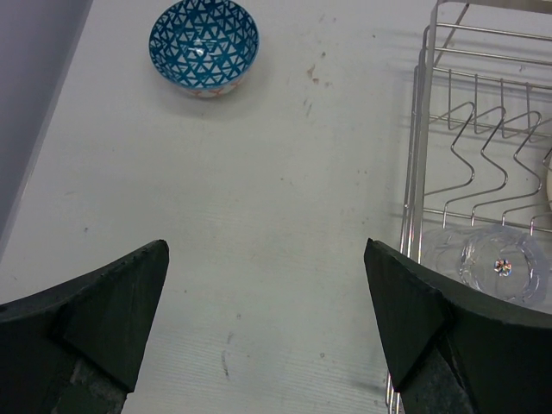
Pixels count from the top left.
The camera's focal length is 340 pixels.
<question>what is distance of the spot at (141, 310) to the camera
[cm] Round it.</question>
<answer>About 12 cm from the camera.</answer>
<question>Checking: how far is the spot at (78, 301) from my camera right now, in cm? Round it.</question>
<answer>It's roughly 8 cm from the lens.</answer>
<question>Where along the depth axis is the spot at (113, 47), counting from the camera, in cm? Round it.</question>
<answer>Somewhere near 42 cm.</answer>
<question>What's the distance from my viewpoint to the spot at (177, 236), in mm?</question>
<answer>Close to 364 mm.</answer>
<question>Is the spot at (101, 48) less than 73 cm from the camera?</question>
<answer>yes</answer>
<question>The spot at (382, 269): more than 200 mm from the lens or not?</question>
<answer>no</answer>
